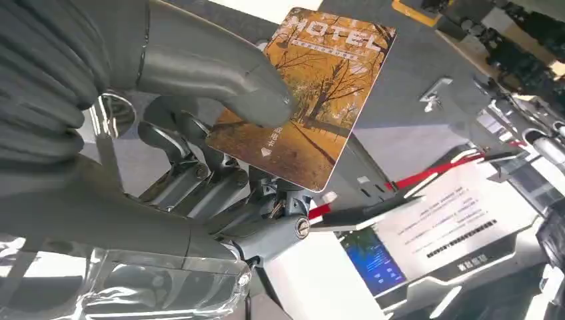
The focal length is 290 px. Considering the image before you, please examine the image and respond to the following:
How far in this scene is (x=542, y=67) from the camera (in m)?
1.48

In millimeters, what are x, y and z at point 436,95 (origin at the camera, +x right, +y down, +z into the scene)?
(1653, -714, 3076)

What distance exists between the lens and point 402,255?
5.93 m

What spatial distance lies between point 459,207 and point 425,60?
387.7cm

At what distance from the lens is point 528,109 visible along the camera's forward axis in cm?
157.7

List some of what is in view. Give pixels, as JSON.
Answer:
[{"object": "card", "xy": [314, 93]}]

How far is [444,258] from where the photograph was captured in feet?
17.71

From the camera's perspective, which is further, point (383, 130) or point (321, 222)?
point (383, 130)

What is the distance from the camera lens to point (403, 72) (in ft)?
8.03

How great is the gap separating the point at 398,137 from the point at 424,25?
71.43 inches

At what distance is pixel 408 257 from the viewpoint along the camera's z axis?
19.166 feet

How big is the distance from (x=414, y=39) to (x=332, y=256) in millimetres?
2433

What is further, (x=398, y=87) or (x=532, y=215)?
(x=532, y=215)

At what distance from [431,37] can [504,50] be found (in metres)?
0.71

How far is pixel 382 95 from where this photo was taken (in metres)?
2.59

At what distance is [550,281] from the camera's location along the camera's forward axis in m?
3.15

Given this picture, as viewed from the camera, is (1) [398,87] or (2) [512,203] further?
(2) [512,203]

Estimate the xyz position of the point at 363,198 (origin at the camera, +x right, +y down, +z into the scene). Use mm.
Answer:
(319, 143, 1141)
